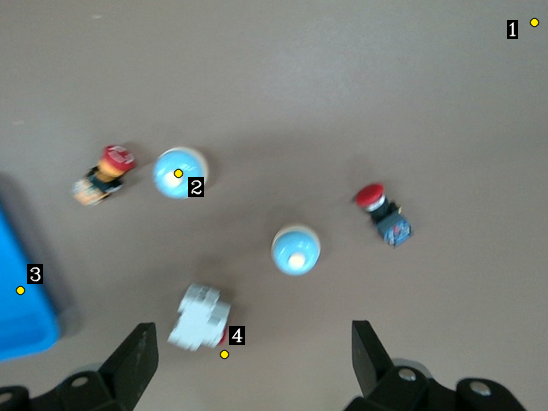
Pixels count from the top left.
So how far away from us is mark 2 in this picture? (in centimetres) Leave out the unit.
38.9
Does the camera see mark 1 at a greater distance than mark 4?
No.
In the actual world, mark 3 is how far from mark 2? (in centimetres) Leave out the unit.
32.2
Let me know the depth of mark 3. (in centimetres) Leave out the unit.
48.3
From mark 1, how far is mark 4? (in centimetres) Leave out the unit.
58.5
